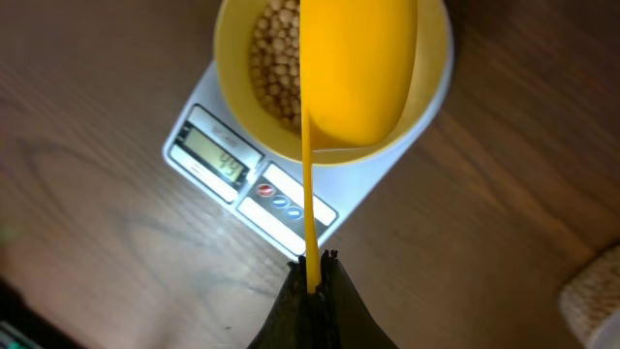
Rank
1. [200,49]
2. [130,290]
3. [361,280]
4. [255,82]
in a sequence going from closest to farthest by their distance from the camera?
[255,82], [200,49], [361,280], [130,290]

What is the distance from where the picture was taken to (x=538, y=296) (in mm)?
256

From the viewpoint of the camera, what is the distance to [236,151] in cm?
24.5

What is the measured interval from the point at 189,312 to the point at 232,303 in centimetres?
4.9

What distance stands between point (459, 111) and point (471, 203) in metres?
0.073

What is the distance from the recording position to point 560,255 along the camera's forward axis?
9.70 inches

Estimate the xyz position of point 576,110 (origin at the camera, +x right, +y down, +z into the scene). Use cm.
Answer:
(19.3, -4.5, 22.3)

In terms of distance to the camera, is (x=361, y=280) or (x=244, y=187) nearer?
(x=244, y=187)

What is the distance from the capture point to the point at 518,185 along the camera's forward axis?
240mm

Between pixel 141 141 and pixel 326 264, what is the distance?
250 mm

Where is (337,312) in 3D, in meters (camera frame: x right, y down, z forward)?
(0.006, 0.028, 0.064)

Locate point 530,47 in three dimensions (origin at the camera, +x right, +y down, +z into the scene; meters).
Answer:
(0.157, -0.088, 0.218)

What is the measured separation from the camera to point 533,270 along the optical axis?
252mm

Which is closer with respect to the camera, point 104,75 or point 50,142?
point 104,75

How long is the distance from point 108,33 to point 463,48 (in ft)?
0.928

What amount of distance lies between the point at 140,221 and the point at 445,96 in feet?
0.939

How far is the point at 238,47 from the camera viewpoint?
0.594 feet

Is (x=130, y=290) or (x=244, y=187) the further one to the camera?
(x=130, y=290)

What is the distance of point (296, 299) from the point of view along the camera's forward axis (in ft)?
0.230

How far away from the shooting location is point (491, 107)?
0.756 ft

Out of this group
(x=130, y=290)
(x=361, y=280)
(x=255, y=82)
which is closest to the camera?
(x=255, y=82)

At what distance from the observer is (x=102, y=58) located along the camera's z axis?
0.266 m

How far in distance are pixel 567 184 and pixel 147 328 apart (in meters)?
0.401
